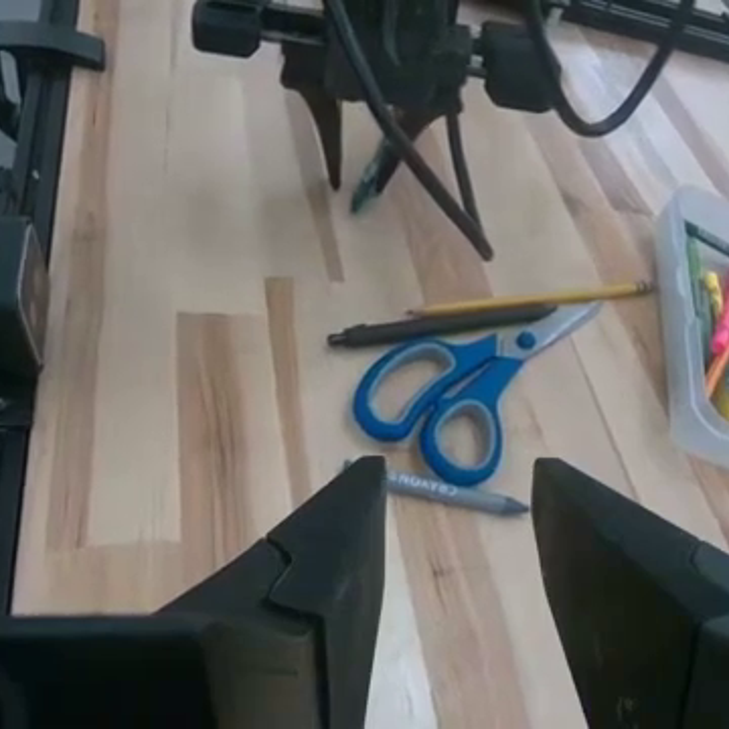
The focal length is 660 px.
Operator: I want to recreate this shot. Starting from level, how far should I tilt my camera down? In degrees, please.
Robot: 50 deg
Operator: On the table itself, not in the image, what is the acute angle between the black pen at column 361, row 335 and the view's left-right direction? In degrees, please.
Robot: 21 deg
